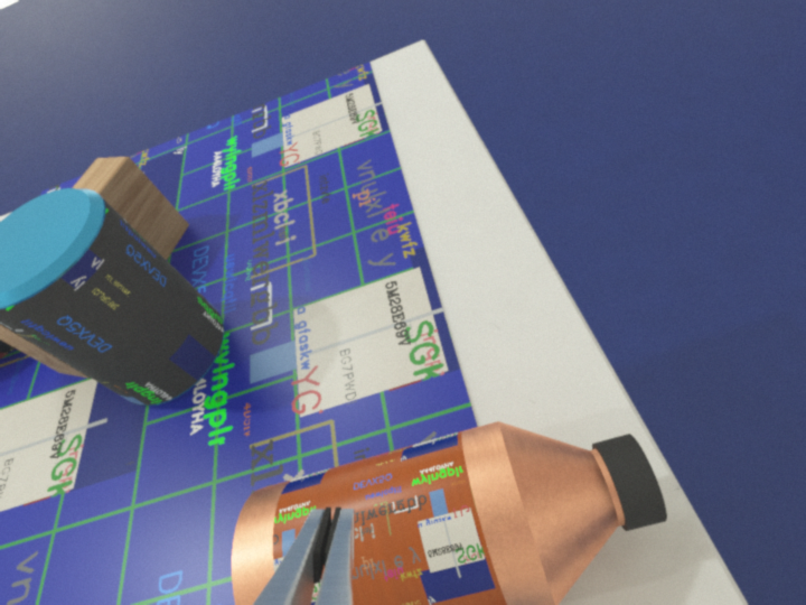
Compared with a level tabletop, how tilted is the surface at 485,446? 29°
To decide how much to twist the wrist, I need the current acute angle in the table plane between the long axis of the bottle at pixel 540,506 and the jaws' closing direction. 9°
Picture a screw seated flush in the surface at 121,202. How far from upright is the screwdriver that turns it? 90°
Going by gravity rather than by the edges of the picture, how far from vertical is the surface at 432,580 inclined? 52°
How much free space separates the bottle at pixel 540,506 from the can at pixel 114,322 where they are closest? 10.8 cm
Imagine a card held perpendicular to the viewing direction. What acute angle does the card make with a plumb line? 51°
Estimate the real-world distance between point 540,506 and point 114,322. 20.9 cm
